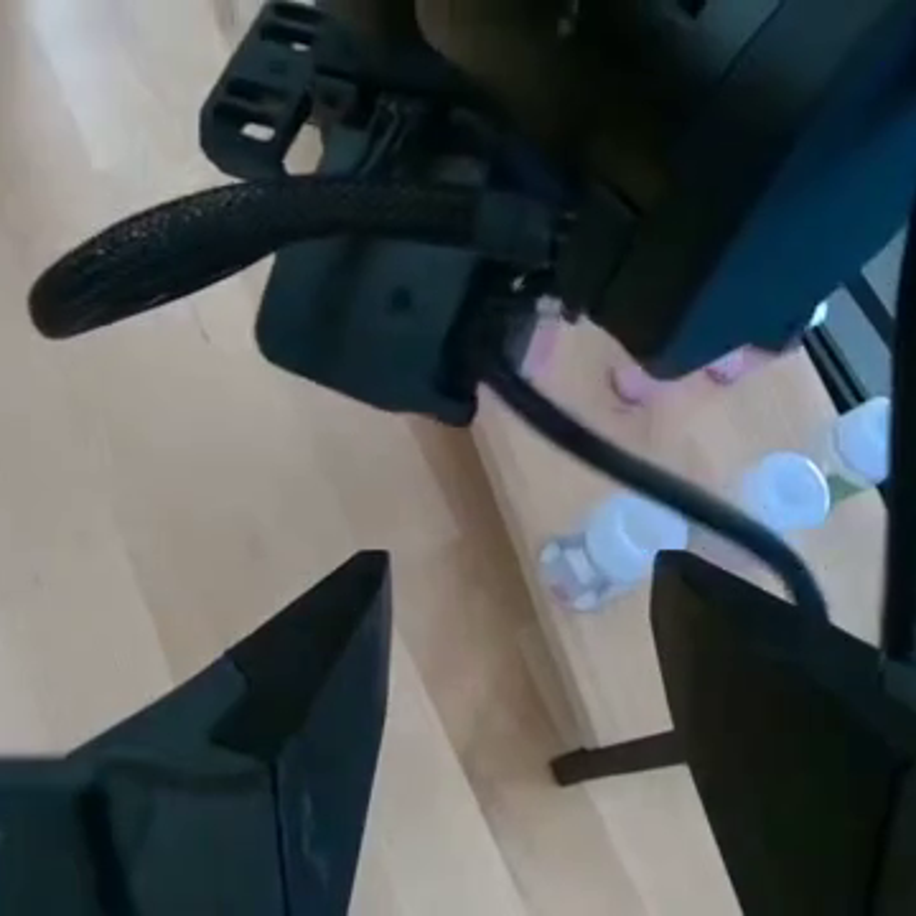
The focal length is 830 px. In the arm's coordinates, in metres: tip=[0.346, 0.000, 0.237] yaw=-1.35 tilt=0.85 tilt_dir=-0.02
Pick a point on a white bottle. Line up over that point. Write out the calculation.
White bottle: pixel (599, 558)
Where the gripper would land: (300, 768)
Offset right in the picture ≈ 0.093 m
Offset up in the picture ≈ 0.065 m
Picture right, in the arm's axes = (cos(yaw), sin(yaw)) = (cos(-1.35), sin(-1.35)) = (0.219, -0.976)
Picture up, in the arm's axes = (-sin(yaw), cos(yaw)) = (0.976, 0.219)
Move = offset right × picture right + offset up × picture up = 0.093 × (0.219, -0.976) + 0.065 × (0.976, 0.219) = (0.084, -0.077) m
New position = tip + move = (0.346, 0.000) + (0.084, -0.077) = (0.430, -0.077) m
Distance to move = √(0.084² + (-0.077)²) = 0.114 m
Lined up already (within 0.02 m)? 0.114 ≥ 0.02, so no
